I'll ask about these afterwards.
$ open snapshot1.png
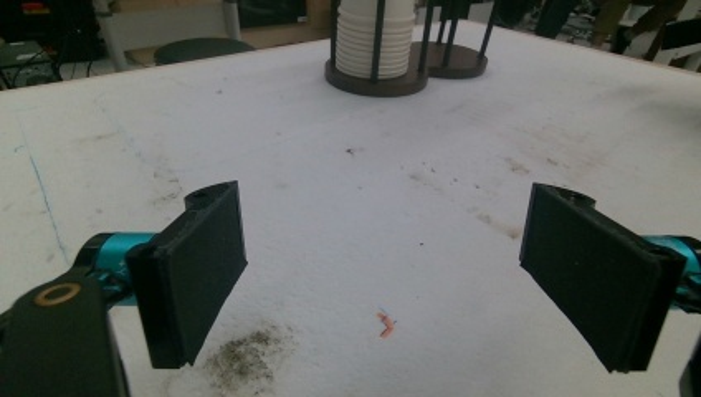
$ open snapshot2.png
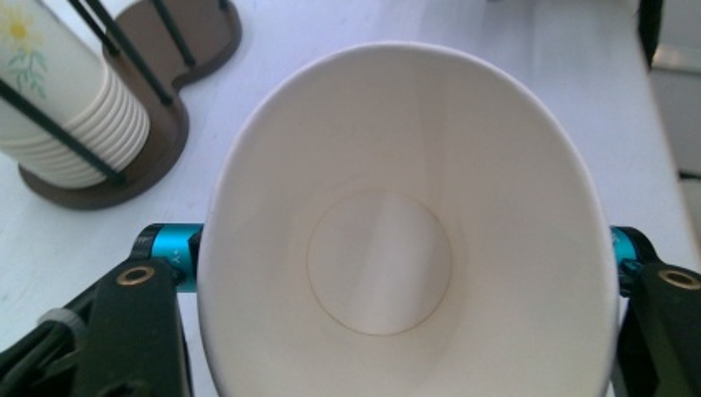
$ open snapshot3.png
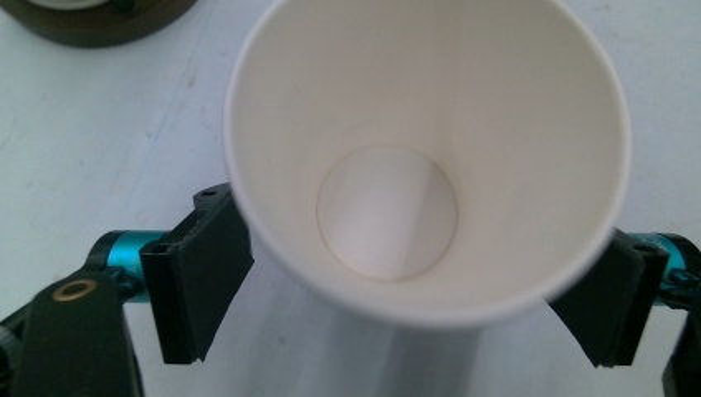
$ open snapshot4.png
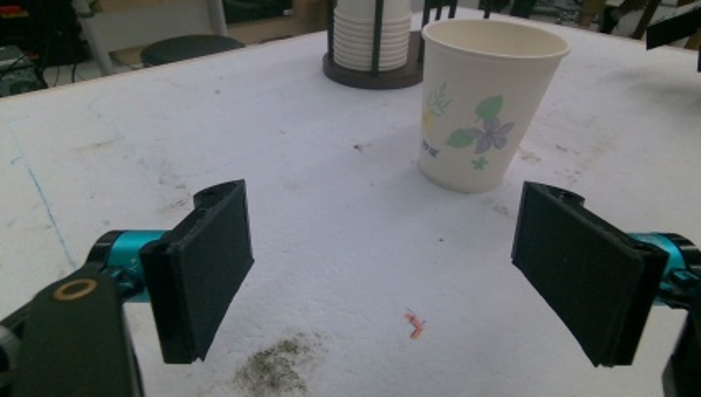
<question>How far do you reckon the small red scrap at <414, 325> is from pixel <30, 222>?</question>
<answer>19.6cm</answer>
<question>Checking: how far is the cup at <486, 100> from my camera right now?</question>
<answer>17.4cm</answer>
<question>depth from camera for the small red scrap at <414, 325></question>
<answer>14.1cm</answer>
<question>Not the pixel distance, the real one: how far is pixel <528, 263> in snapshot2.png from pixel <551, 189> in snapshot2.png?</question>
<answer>1.9cm</answer>
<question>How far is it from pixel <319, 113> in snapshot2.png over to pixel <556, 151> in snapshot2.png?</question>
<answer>5.7cm</answer>
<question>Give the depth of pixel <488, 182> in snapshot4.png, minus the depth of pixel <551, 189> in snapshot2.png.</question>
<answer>12.8cm</answer>
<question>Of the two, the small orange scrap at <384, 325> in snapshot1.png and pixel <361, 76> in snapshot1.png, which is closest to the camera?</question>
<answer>The small orange scrap at <384, 325> in snapshot1.png</answer>
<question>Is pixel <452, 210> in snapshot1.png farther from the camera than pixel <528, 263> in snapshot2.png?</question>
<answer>Yes</answer>
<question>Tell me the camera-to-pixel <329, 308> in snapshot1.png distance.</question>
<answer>14.9cm</answer>
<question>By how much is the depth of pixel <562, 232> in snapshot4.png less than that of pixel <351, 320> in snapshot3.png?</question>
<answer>4.6cm</answer>
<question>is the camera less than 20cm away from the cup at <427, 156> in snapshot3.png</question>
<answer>Yes</answer>
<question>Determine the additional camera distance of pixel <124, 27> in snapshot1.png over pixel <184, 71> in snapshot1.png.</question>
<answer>103.2cm</answer>
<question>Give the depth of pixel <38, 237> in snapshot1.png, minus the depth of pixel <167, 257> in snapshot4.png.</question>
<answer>10.6cm</answer>
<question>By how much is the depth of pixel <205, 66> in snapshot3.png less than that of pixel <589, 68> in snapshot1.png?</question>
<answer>30.1cm</answer>
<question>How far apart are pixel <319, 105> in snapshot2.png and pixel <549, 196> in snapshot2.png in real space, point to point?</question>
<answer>6.0cm</answer>
